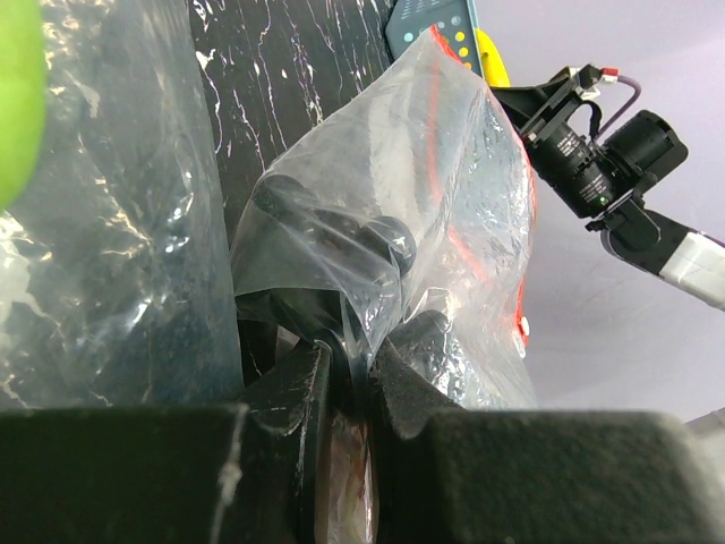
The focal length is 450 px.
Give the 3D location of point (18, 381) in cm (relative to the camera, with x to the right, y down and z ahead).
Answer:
(-6.5, 2.1, 8.5)

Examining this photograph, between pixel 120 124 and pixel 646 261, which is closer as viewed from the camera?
pixel 120 124

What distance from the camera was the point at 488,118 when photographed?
0.712 feet

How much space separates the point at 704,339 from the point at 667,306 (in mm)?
75

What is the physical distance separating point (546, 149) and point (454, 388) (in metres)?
0.423

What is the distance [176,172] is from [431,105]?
0.365 ft

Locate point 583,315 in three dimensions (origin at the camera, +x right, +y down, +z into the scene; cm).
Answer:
(39.9, 7.1, 76.6)

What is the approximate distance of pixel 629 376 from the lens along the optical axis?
75.9 cm

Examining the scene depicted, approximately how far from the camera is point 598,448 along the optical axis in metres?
0.032

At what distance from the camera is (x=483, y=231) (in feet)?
0.583

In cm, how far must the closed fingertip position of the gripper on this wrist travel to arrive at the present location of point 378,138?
6.9

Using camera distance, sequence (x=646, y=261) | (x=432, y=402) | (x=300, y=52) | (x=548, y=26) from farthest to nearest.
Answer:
(x=548, y=26), (x=646, y=261), (x=300, y=52), (x=432, y=402)

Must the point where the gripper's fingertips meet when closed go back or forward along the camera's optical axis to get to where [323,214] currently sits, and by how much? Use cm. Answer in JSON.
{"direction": "back", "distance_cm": 2.5}

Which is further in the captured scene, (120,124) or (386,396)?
(120,124)

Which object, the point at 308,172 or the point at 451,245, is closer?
the point at 308,172

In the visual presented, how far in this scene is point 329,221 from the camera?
0.124 m

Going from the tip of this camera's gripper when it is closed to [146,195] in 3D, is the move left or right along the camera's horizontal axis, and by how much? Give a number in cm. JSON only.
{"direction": "left", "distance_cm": 5.6}

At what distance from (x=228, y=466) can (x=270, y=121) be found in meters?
0.185

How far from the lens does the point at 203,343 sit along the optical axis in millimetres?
133

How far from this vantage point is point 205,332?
0.441 feet

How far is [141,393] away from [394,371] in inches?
2.50

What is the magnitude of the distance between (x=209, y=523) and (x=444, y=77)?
0.732 feet

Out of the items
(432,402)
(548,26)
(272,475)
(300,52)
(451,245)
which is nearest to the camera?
(272,475)

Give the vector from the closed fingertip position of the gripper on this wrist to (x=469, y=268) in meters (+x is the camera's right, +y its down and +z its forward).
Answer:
(0.044, -0.021, 0.013)

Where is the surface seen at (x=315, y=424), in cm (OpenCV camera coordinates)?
(-0.6, 2.2, 6.6)

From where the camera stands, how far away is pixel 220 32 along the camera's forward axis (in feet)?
0.558

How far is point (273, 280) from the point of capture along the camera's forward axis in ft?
0.384
